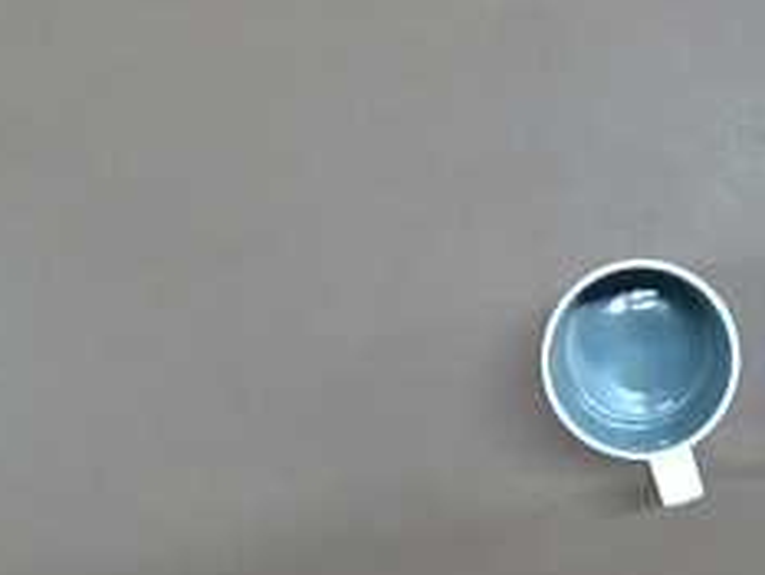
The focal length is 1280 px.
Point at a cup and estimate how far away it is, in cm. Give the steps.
Position in the image: (645, 353)
Endpoints: (594, 448), (708, 287)
Apparent size = sqrt((708 - 594)^2 + (448 - 287)^2) = 197 px
Actual size ≈ 9.1 cm
Distance from the camera = focal length * actual size / apparent size = 1280 * 9.1 / 197 = 59.1 cm
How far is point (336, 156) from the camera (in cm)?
62.4
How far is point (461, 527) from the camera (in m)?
0.638
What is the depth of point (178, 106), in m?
0.626
